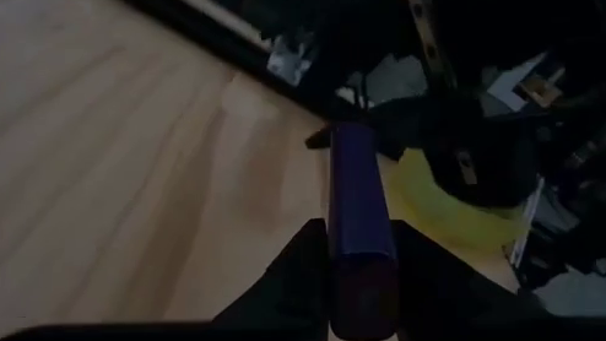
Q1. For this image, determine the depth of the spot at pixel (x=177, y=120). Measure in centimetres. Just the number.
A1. 38.9

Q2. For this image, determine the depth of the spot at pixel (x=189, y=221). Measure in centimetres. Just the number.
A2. 30.6

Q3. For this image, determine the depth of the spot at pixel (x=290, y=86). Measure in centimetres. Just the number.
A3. 55.7

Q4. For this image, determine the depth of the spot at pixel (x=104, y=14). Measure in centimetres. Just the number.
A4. 45.6

